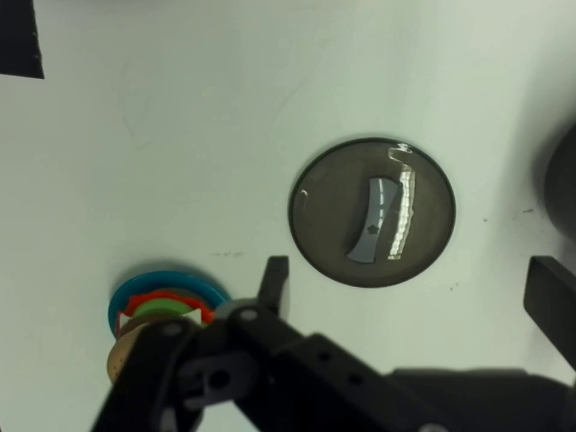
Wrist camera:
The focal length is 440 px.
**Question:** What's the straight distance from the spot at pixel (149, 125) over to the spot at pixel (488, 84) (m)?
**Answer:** ~0.213 metres

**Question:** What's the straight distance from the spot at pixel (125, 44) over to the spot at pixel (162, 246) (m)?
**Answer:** ~0.139 metres

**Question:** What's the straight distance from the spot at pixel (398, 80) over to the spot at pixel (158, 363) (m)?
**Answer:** ~0.221 metres

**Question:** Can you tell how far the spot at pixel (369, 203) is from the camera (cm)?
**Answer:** ~29.8 centimetres

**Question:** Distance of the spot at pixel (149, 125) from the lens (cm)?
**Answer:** ~29.3 centimetres

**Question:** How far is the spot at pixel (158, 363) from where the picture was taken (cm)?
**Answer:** ~9.8 centimetres

